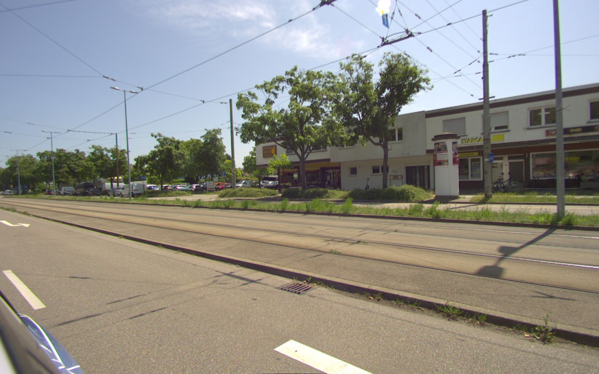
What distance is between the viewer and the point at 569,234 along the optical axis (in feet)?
24.5

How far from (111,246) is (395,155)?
25.2m

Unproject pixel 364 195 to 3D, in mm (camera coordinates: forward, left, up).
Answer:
(22603, -5087, -654)

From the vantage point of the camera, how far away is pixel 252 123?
25780mm

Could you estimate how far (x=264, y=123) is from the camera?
2541 cm

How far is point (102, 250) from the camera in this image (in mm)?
7775

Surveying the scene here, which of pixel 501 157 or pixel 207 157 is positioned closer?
pixel 501 157

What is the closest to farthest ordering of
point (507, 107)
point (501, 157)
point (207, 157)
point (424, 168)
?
point (507, 107)
point (501, 157)
point (424, 168)
point (207, 157)

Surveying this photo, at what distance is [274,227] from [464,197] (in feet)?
50.7

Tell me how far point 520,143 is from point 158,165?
44603 mm

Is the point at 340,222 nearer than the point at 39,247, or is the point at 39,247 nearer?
the point at 39,247

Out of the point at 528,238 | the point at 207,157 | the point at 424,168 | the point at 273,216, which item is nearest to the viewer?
the point at 528,238

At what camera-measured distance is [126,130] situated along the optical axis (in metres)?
28.7

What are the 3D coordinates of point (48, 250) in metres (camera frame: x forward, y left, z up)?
(7.99, 6.32, -1.60)

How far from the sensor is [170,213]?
17.4 m

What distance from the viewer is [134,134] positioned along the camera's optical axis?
26016 mm

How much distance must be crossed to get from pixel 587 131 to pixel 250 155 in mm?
56101

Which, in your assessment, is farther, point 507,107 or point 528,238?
point 507,107

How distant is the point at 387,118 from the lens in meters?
22.8

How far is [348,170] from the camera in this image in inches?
1357

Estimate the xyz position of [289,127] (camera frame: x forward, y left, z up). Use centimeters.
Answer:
(2707, 49, 496)

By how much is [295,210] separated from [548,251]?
9.59 m

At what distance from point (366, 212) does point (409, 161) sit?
777 inches
